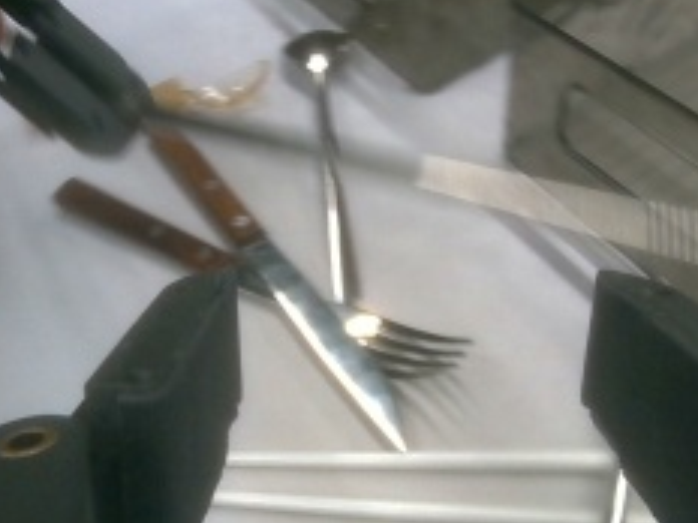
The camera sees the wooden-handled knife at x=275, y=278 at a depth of 26 cm.
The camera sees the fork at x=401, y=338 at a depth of 24 cm.
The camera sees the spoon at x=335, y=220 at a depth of 28 cm.
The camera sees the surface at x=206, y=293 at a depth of 9 cm.
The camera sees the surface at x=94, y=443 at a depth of 7 cm.
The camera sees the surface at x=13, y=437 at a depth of 7 cm.
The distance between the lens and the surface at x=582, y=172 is 25 cm.
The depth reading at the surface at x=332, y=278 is 26 cm.
